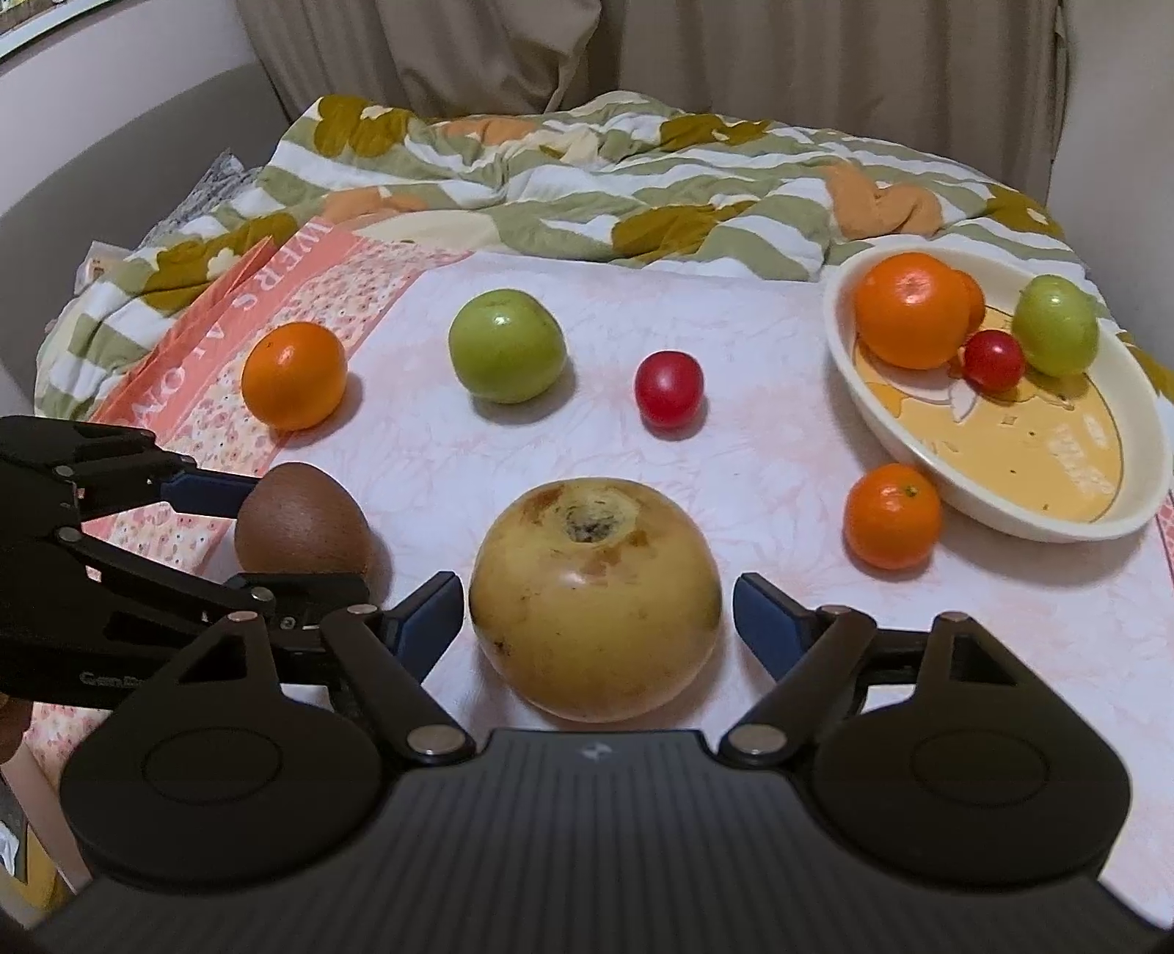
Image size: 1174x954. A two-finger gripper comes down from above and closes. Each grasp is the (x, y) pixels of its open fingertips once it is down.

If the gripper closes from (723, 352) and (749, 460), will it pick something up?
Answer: No

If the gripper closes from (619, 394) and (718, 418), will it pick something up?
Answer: Yes

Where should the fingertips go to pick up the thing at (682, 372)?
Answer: [[610, 404], [727, 403]]

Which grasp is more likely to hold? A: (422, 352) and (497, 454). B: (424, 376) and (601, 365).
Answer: B

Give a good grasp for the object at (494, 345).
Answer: [[439, 376], [585, 362]]

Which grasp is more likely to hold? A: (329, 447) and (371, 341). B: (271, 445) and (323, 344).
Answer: B

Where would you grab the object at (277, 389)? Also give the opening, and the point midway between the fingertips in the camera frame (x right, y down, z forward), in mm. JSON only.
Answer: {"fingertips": [[240, 439], [365, 344]], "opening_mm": 85, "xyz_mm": [-152, -32, 257]}

